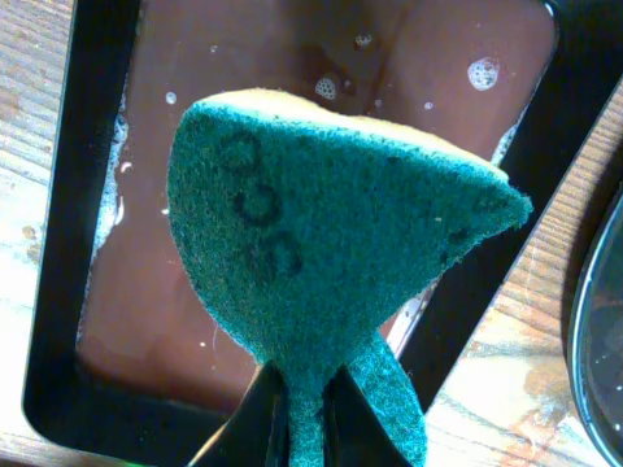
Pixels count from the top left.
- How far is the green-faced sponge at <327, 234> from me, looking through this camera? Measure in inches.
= 3.0
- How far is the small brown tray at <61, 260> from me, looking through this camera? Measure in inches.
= 7.2
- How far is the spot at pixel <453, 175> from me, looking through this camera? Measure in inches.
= 2.9
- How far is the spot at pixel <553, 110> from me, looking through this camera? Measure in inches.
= 7.2
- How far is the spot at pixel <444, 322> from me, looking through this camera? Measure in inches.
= 8.4
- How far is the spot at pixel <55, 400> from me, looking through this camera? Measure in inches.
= 8.3
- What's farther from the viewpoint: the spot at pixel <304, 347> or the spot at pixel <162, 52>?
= spot at pixel <162, 52>
